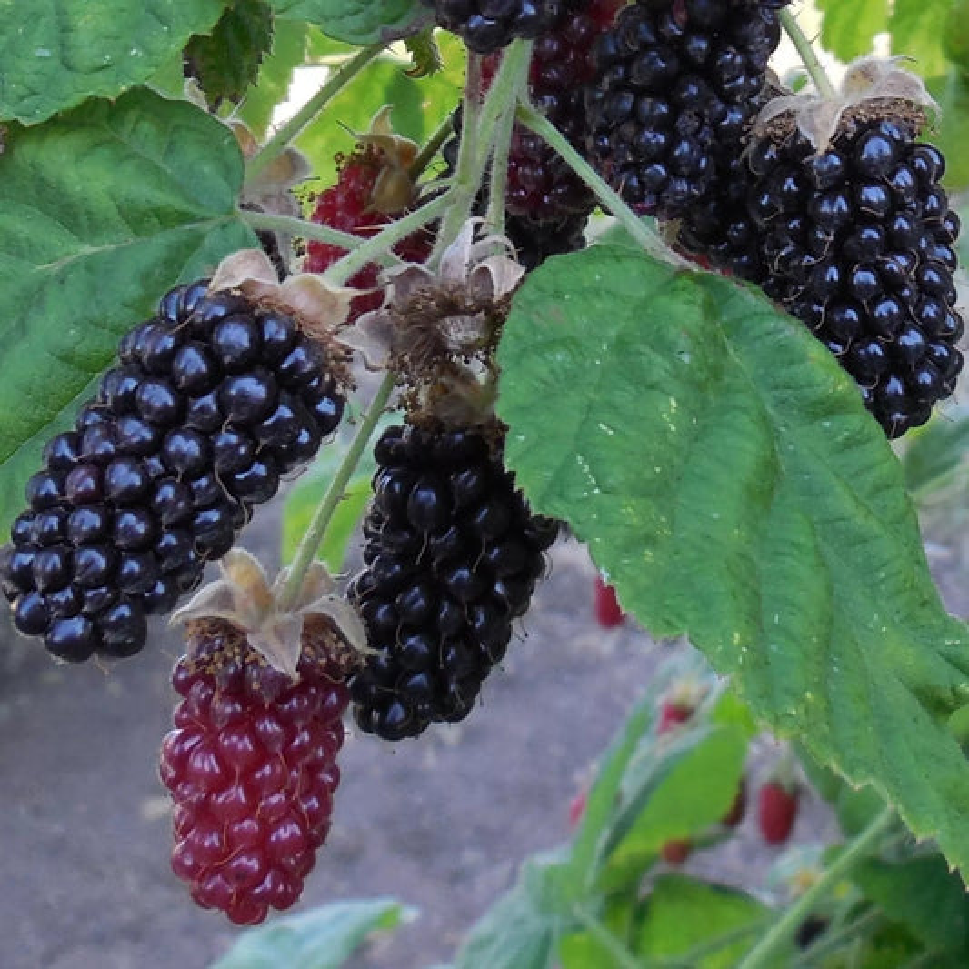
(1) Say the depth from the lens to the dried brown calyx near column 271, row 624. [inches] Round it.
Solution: 10 in, roughly.
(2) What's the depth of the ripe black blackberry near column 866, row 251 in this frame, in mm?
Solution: Close to 236 mm.
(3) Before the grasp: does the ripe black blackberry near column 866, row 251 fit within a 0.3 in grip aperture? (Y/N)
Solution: N.
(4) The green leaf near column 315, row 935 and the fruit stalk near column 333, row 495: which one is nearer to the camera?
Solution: The fruit stalk is nearer the lens.
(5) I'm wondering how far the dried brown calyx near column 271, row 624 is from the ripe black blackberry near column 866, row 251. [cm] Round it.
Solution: Roughly 8 cm.
